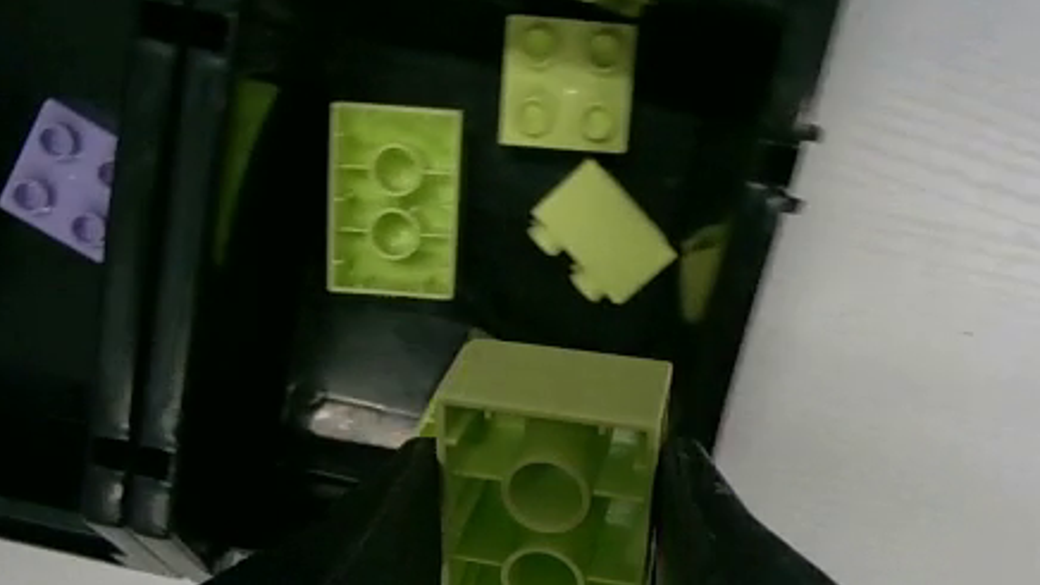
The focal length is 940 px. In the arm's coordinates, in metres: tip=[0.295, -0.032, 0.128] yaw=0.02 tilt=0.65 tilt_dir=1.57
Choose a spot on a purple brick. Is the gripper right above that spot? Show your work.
Purple brick: at (60, 175)
Going straight down, the gripper lands at: (537, 462)
Offset right in the picture ~ -0.121 m
Offset up in the picture ~ 0.042 m
Picture right, in the arm's axes = (cos(yaw), sin(yaw)) = (cos(0.02), sin(0.02)) = (1.000, 0.020)
Picture up, in the arm's axes = (-sin(yaw), cos(yaw)) = (-0.020, 1.000)
Move = offset right * picture right + offset up * picture up = -0.121 * (1.000, 0.020) + 0.042 * (-0.020, 1.000) = (-0.122, 0.040) m
Goal = tip + move = (0.295, -0.032) + (-0.122, 0.040) = (0.173, 0.008) m
Distance to move = sqrt((-0.122)**2 + 0.040**2) = 0.128 m
Lined up (within 0.02 m)? 0.128 >= 0.02, so no
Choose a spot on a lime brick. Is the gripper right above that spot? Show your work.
Lime brick: at (547, 538)
Going straight down, the gripper lands at: (537, 462)
Offset right in the picture ~ 0.002 m
Offset up in the picture ~ -0.007 m
Picture right, in the arm's axes = (cos(yaw), sin(yaw)) = (cos(0.02), sin(0.02)) = (1.000, 0.020)
Picture up, in the arm's axes = (-sin(yaw), cos(yaw)) = (-0.020, 1.000)
Move = offset right * picture right + offset up * picture up = 0.002 * (1.000, 0.020) + (-0.007) * (-0.020, 1.000) = (0.002, -0.007) m
Goal = tip + move = (0.295, -0.032) + (0.002, -0.007) = (0.297, -0.039) m
Distance to move = sqrt(0.002**2 + (-0.007)**2) = 0.007 m
Lined up (within 0.02 m)? 0.007 < 0.02, so yes
